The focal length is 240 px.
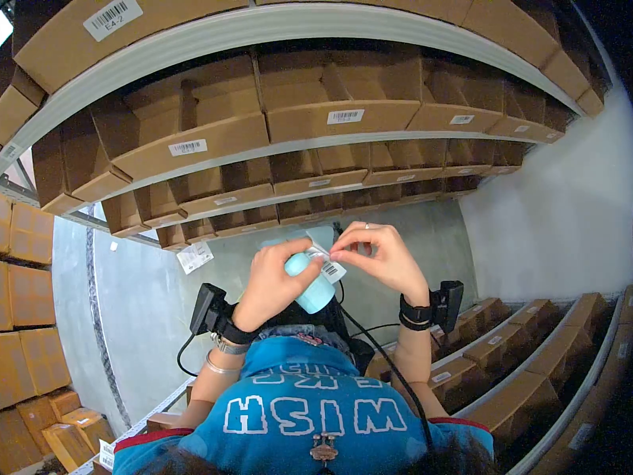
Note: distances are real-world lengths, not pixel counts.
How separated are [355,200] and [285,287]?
1069 mm

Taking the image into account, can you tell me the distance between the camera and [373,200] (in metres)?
1.356

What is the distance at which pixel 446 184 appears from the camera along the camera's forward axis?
1.402m

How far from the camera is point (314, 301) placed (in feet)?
1.003

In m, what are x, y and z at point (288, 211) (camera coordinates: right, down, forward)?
(-0.141, -0.133, 1.223)

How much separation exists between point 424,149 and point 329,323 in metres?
0.739

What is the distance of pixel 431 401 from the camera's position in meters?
0.272

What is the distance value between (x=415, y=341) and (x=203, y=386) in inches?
12.35

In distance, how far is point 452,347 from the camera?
129.8cm

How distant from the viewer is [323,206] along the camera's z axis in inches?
50.22

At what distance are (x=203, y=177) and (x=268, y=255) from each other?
26.99 inches

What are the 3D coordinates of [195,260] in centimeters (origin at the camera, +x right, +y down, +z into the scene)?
(-75.1, 15.1, 138.2)

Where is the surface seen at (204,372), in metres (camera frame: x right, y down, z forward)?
(-0.155, 0.199, 0.287)

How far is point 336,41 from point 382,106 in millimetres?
178

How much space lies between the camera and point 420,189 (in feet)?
4.588

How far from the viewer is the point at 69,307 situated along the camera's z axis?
1211 millimetres

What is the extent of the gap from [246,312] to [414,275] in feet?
0.698

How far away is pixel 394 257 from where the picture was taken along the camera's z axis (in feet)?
0.938
